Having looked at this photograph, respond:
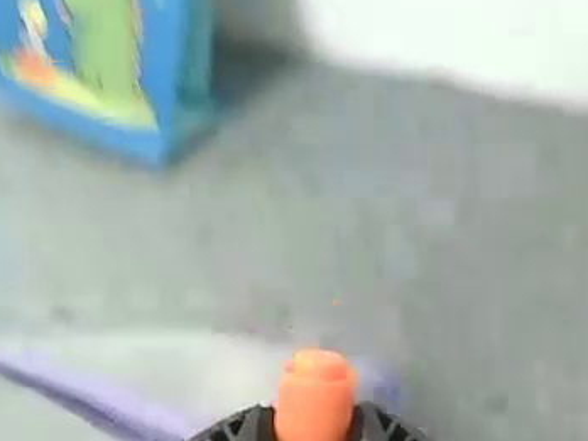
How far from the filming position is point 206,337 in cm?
42.8

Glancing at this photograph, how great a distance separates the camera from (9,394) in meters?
0.435

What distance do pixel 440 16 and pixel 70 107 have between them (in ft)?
0.895

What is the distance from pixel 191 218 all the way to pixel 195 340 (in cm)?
9.9

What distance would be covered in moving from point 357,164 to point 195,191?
0.110 m

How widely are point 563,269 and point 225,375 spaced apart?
0.624ft

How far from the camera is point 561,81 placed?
48.9 cm

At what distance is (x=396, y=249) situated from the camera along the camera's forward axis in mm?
438

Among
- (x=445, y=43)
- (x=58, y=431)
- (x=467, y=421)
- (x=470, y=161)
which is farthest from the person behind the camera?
(x=445, y=43)

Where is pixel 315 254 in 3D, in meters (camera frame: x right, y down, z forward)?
(0.012, 0.020, 0.451)

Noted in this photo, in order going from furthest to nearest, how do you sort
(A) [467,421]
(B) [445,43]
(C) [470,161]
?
(B) [445,43], (C) [470,161], (A) [467,421]

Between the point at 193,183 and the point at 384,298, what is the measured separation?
0.174m

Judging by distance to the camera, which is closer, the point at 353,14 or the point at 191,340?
the point at 191,340

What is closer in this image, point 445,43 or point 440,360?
point 440,360

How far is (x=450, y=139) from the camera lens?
19.40 inches

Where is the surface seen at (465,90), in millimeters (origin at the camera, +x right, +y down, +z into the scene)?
(118, -89, 523)

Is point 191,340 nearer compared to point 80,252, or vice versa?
point 191,340

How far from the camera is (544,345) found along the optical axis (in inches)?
14.50

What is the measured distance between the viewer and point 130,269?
1.580ft

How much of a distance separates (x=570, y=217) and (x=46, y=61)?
0.388m

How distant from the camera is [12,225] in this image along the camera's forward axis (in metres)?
0.541

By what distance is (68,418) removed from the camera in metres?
0.413

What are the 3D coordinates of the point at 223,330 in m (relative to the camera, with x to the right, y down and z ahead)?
(-0.039, 0.062, 0.428)
